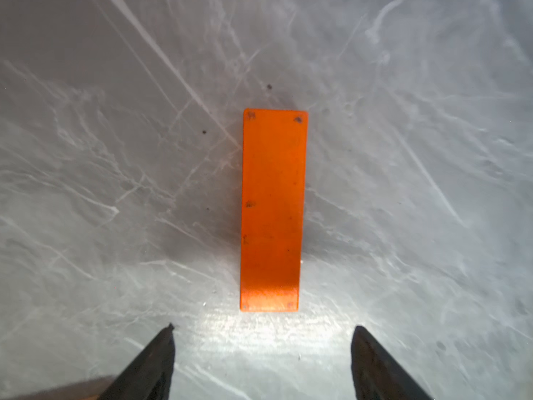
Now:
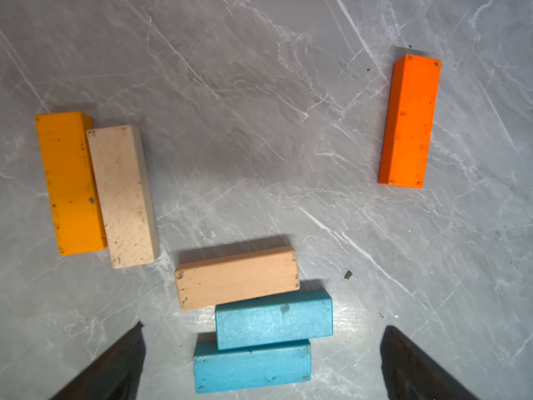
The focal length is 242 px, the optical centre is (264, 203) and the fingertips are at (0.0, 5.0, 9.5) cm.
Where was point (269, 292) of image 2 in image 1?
out of view
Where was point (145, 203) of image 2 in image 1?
out of view
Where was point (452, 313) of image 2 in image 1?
out of view
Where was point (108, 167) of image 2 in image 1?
out of view
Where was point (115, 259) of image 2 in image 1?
out of view
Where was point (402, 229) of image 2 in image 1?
[288, 355]
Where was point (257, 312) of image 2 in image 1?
out of view
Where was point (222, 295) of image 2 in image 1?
out of view
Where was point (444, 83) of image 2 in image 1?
[334, 136]
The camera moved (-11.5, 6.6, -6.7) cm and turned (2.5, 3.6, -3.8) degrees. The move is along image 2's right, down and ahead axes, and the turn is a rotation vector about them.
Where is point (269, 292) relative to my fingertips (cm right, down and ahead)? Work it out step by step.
Same point in image 1: out of view, so can't triangulate
Depth ≈ 18.2 cm
Right of the camera ≈ 0.3 cm
Down from the camera ≈ 6.3 cm
Offset = (right, down, depth) - fingertips = (0.3, 6.3, 18.2) - (0.0, 5.0, 9.5) = (0.3, 1.3, 8.7) cm
If I closed now, would that point be between the fingertips? no
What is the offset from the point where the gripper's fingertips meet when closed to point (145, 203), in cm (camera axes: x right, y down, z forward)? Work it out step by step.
Same point in image 1: out of view, so can't triangulate
Depth ≈ 16.7 cm
Right of the camera = (x - centre x) × depth / focal length = (145 - 264) × 16.7 / 242 = -8.2 cm
Down from the camera = (y - centre y) × depth / focal length = (203 - 203) × 16.7 / 242 = 0.0 cm
Offset = (right, down, depth) - fingertips = (-8.2, 0.0, 16.7) - (0.0, 5.0, 9.5) = (-8.2, -5.0, 7.2) cm
If I closed now, would that point be between the fingertips? no
